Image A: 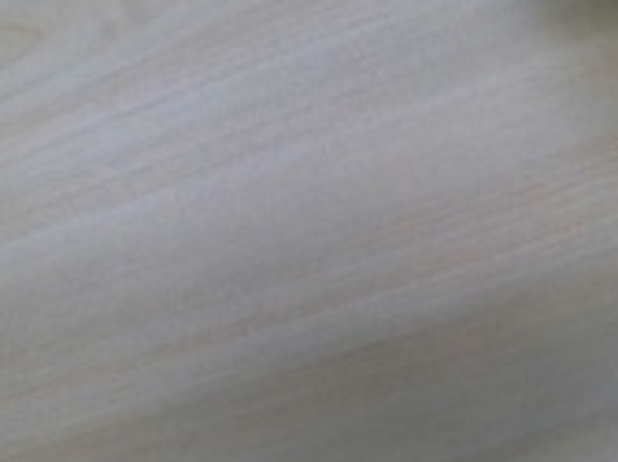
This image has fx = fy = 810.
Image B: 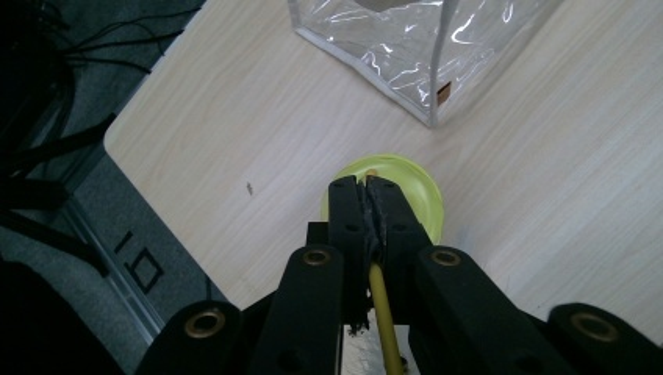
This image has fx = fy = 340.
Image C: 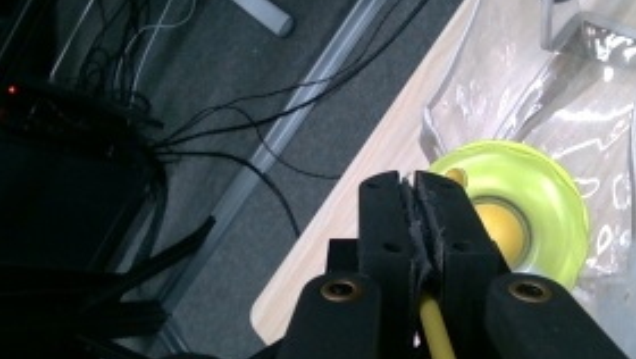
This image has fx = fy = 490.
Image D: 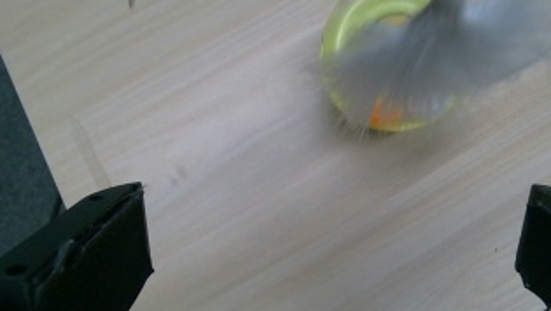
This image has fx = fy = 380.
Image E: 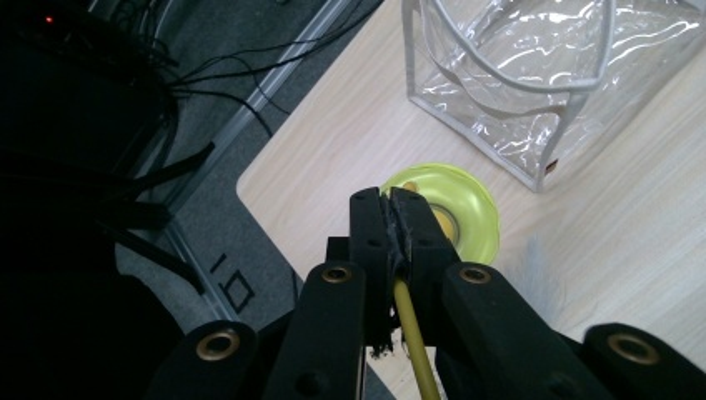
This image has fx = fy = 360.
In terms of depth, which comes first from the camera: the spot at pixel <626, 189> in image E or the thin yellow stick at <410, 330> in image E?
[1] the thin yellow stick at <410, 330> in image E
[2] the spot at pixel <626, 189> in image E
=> 1
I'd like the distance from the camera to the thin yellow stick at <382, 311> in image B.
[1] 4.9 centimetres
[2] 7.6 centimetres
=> 2
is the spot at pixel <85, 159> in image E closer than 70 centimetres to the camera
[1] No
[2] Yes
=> 1
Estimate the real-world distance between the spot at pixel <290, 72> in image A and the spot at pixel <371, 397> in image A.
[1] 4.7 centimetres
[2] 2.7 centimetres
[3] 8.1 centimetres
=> 3
